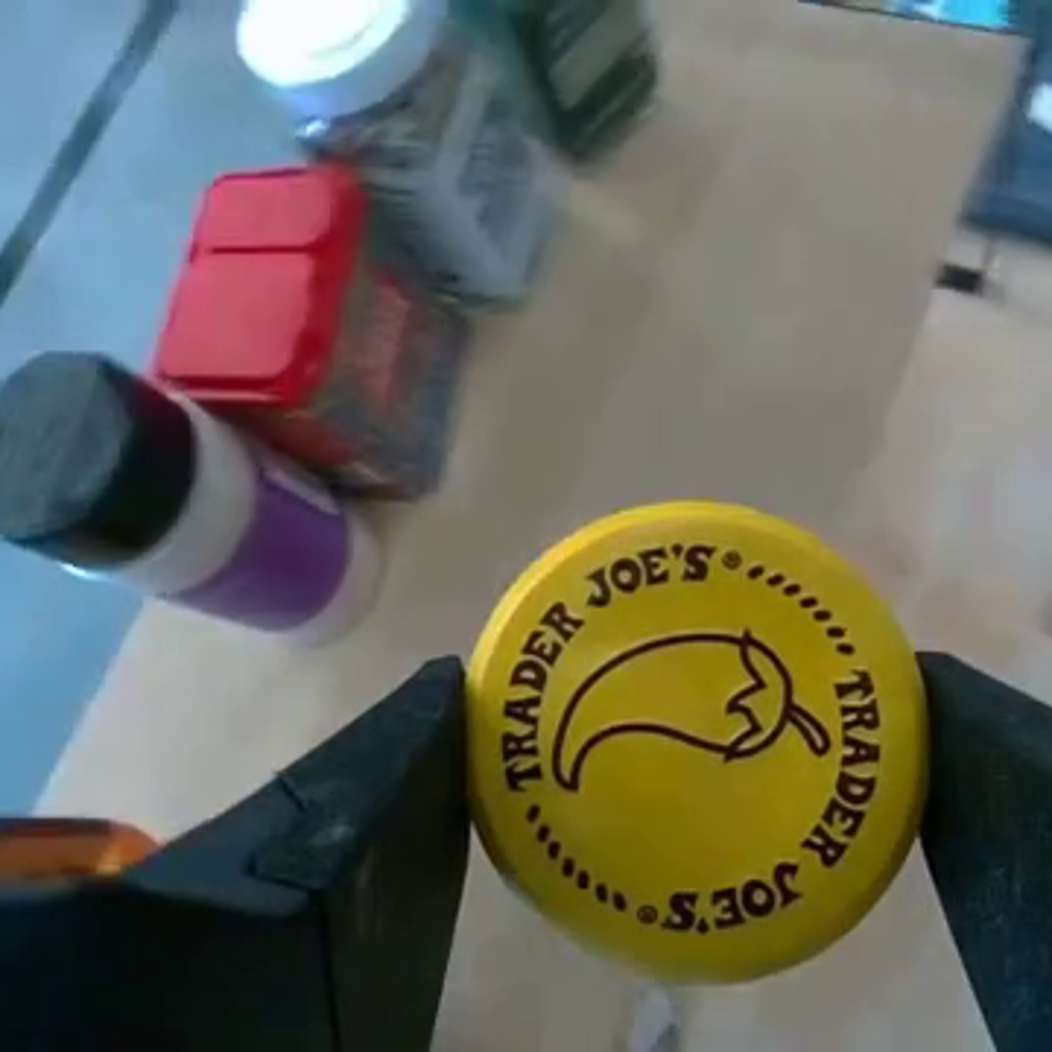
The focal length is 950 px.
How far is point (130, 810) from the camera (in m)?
0.288
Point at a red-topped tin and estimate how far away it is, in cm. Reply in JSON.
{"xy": [279, 287], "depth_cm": 22.8}
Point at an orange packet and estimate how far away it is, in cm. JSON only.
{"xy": [16, 848], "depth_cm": 19.1}
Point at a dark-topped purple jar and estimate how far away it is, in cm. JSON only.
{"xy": [156, 501], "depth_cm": 19.9}
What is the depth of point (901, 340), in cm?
27.0
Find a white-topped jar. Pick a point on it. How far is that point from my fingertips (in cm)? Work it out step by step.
Where the fingertips would meet: at (682, 699), depth ≈ 11.0 cm
White-topped jar: at (363, 83), depth ≈ 21.5 cm
Forward = object depth - fingertip depth = 21.5 - 11.0 = 10.5 cm
Right of the fingertips ≈ -6.3 cm
Down from the fingertips ≈ -12.2 cm
Distance = sqrt(forward^2 + right^2 + down^2) = sqrt(10.5^2 + (-6.3)^2 + (-12.2)^2) = 17.3 cm
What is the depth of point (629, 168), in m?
0.309
